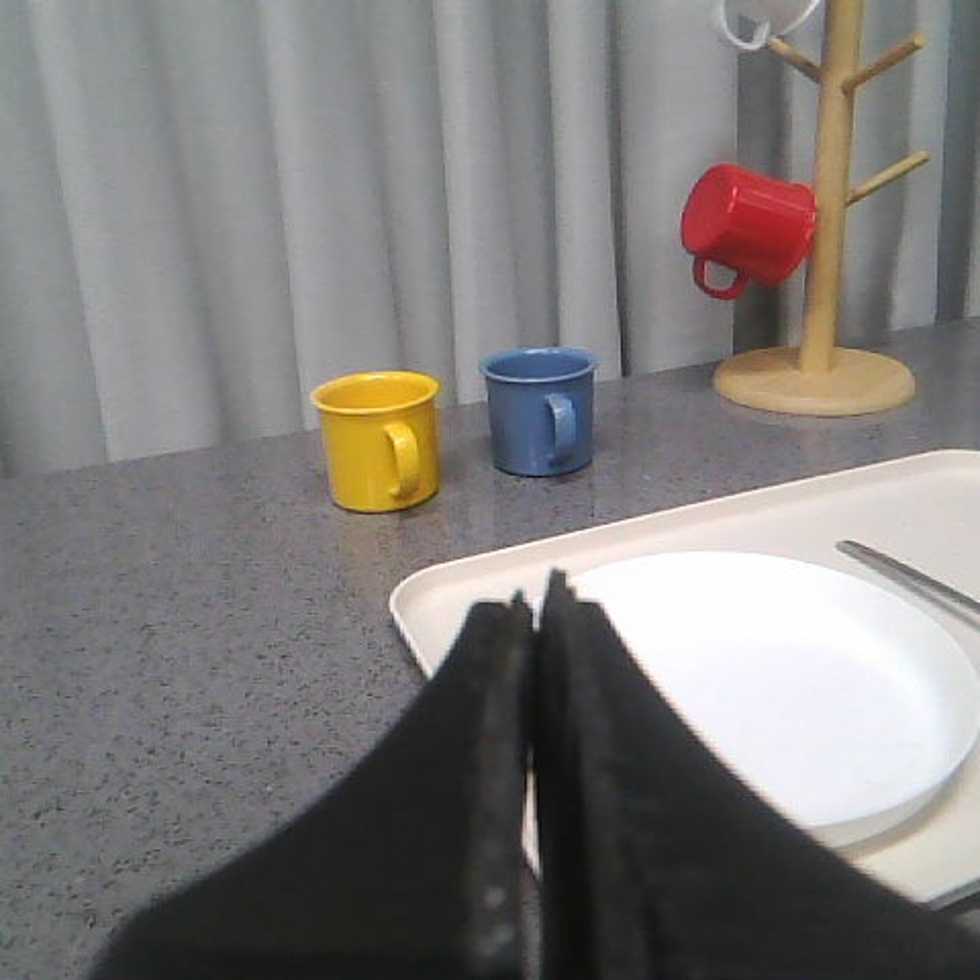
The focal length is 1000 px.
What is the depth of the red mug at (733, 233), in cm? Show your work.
True span ≈ 9.2 cm
Opposite edges: (683, 218), (804, 254)
Apparent span = √((804 − 683)² + (254 − 218)²) = 126 px
Distance = focal length × true span ÷ apparent span = 1000 × 9.2 ÷ 126 = 73.0 cm
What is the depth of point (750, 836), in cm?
7.1
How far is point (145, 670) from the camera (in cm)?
45.5
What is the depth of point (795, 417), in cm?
73.2
